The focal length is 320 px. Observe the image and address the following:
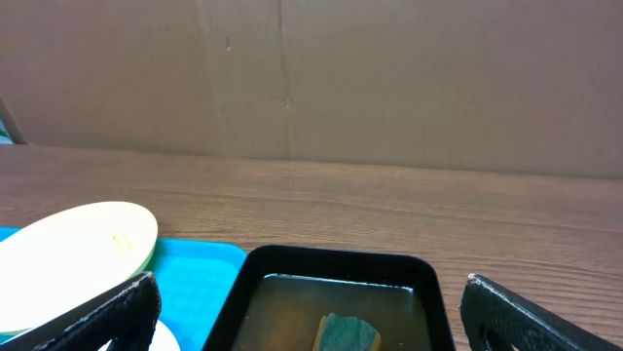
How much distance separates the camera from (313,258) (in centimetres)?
33.6

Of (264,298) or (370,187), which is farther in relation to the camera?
(370,187)

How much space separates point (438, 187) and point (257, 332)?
371 mm

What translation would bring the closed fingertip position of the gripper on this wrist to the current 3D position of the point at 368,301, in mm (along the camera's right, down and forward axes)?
(60, 92, 220)

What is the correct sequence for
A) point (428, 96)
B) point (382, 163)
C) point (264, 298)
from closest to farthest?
point (264, 298) → point (428, 96) → point (382, 163)

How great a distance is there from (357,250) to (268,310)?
13.3 cm

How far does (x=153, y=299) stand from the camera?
0.092 m

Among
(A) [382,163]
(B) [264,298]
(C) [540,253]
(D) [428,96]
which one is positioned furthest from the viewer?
(A) [382,163]

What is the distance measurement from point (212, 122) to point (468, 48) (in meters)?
0.481

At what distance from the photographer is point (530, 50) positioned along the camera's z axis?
0.472 m

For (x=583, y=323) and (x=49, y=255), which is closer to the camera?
(x=583, y=323)

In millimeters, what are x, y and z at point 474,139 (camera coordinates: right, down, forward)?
(291, -60, 552)

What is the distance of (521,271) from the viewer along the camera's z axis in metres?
0.345

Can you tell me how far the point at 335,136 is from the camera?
60.4 centimetres

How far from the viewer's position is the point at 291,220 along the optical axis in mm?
446

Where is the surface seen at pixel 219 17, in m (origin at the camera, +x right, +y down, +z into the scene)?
(-0.155, -0.272, 0.544)

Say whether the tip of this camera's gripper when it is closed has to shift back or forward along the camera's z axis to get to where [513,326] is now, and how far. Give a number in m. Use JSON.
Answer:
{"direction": "back", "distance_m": 0.023}

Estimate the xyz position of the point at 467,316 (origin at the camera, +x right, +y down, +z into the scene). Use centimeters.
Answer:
(4.7, 4.2, 9.2)

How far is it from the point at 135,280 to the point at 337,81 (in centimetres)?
51.6

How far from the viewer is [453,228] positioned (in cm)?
41.8

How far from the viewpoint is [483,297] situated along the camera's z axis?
0.084 meters

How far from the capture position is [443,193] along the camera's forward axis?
501mm

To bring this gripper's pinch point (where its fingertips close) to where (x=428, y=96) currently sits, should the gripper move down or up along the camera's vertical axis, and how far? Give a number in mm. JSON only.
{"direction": "up", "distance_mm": 167}

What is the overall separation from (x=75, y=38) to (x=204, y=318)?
635 millimetres

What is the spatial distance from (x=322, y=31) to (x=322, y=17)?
0.072 feet

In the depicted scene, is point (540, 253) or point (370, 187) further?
point (370, 187)

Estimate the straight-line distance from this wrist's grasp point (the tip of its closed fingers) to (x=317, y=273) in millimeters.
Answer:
259
